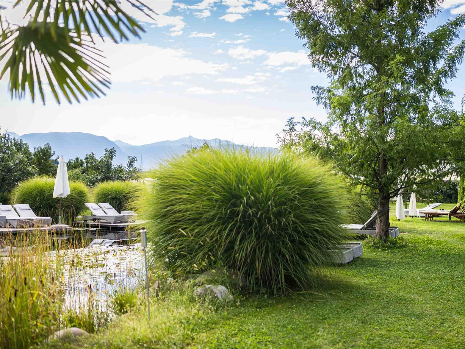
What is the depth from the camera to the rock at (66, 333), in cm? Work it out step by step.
Opposite edges: (49, 338), (88, 333)
True span across the view ≈ 32.0 cm
Span in pixels = √((88 - 49)² + (338 - 333)²) = 39 px
Focal length ≈ 410 px
Depth = focal length · true span / span in pixels = 410 · 32.0 / 39 = 336.4 cm
